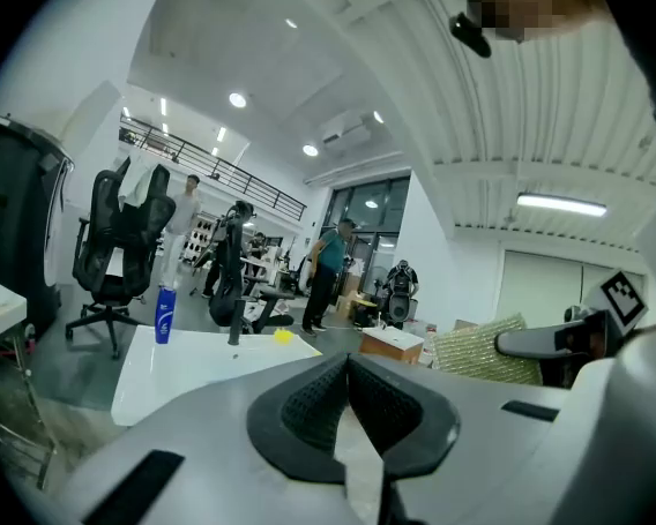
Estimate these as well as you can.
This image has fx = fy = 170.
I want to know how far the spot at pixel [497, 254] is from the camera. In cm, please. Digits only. 259.8
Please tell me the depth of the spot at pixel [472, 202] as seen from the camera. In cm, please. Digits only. 224.8
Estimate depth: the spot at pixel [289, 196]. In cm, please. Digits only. 652.7
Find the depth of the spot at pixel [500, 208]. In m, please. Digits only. 2.027
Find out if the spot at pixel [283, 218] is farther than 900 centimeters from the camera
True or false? False
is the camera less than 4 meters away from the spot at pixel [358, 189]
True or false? False
